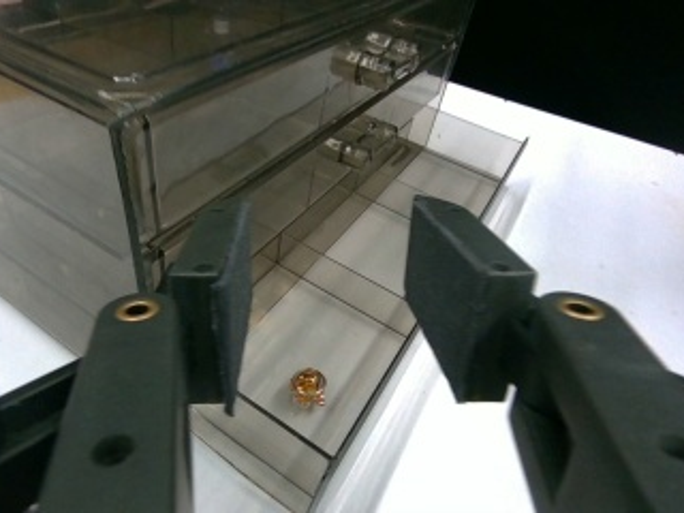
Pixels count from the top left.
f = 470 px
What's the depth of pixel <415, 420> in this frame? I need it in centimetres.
16.4 cm

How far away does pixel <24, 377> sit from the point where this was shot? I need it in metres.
0.145 m

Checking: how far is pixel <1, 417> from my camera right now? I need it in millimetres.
59 mm

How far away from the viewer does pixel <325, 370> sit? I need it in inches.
6.7 in

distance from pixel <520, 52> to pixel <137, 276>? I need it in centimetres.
53.5 cm

